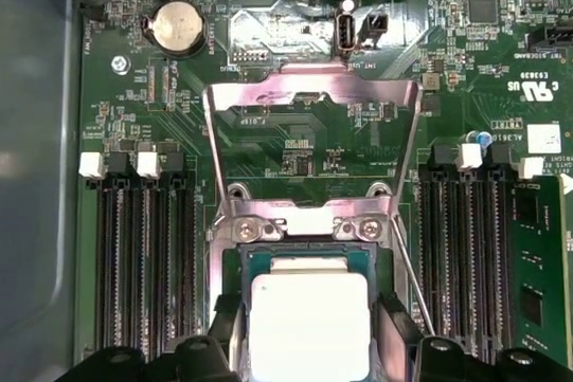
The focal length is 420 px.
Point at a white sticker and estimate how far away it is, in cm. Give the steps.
Location: (543, 135)
Endpoints: (527, 139), (560, 139)
Size in pixels = 560 - 527 = 33 px
Real size ≈ 1.3 cm
Distance = focal length × real size / size in pixels = 420 × 1.3 / 33 = 16.5 cm
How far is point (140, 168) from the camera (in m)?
0.147
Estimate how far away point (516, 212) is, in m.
0.153
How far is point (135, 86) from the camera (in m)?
0.168
